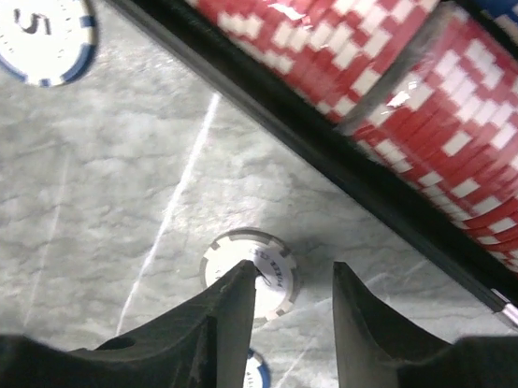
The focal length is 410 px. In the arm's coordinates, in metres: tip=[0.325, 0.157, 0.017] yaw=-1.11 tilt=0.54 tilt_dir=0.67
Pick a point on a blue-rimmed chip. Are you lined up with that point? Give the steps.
Blue-rimmed chip: pixel (36, 31)
Spot straight below the gripper: (295, 259)
Gap right in the picture ≈ -0.086 m
Gap up in the picture ≈ 0.082 m
Picture right, in the arm's axes = (cos(yaw), sin(yaw)) = (cos(-1.11), sin(-1.11)) = (0.445, -0.896)
Picture up, in the arm's axes = (-sin(yaw), cos(yaw)) = (0.896, 0.445)
Move = gap right × picture right + gap up × picture up = -0.086 × (0.445, -0.896) + 0.082 × (0.896, 0.445) = (0.035, 0.114) m
Goal = tip + move = (0.325, 0.157) + (0.035, 0.114) = (0.360, 0.271) m
Length of the move = √(0.035² + 0.114²) = 0.119 m
Lined up (within 0.02 m)? 0.119 ≥ 0.02, so no
